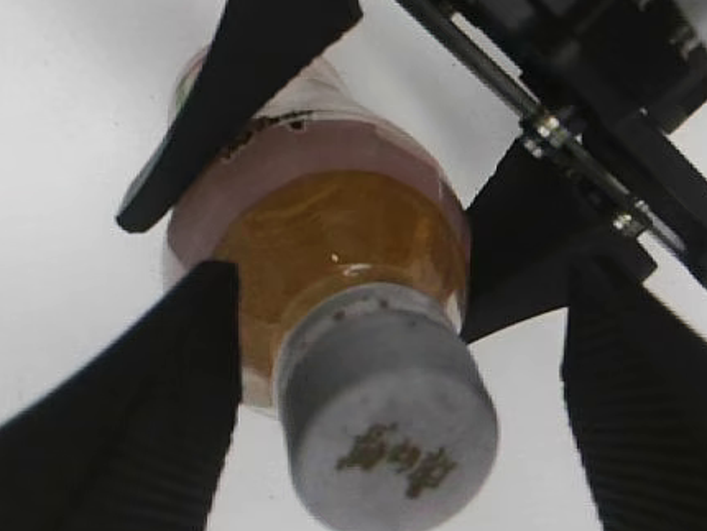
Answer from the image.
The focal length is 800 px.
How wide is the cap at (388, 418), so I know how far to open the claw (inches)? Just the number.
1.1
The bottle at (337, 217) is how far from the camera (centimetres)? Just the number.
14.2
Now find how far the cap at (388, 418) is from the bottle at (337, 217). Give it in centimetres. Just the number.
4.4
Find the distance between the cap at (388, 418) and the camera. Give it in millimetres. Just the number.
107
